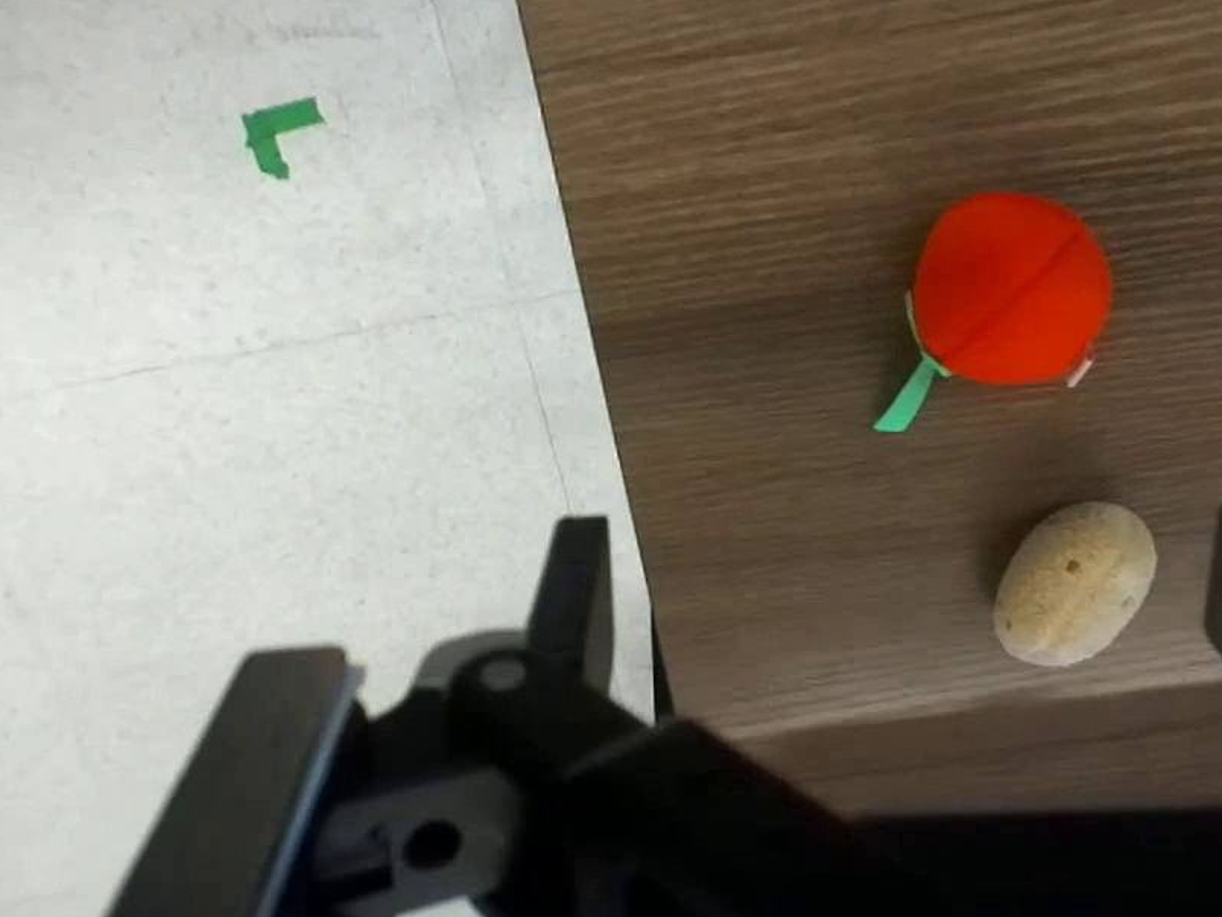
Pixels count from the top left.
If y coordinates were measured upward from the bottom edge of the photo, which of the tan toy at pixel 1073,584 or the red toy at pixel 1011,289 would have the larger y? the red toy
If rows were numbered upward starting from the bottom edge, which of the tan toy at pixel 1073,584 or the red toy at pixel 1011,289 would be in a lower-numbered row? the tan toy
